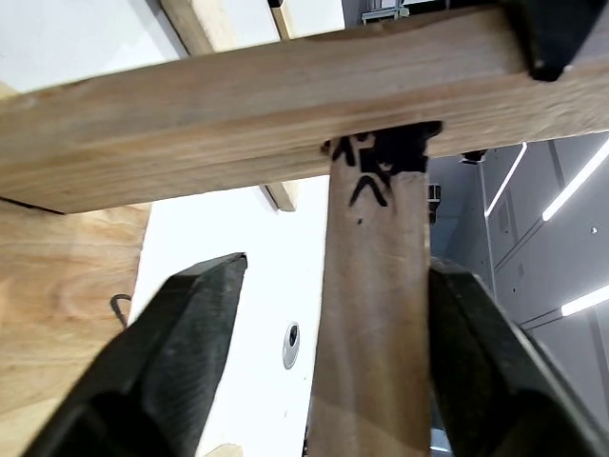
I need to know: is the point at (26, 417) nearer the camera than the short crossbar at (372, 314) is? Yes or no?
no
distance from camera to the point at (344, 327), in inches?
roughly 2.9 inches
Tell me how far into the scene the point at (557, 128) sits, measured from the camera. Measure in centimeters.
roughly 9.0 centimeters
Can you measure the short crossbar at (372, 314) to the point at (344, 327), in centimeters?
roughly 0.8 centimeters
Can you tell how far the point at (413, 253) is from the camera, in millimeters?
roughly 73 millimeters
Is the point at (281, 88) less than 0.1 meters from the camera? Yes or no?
yes
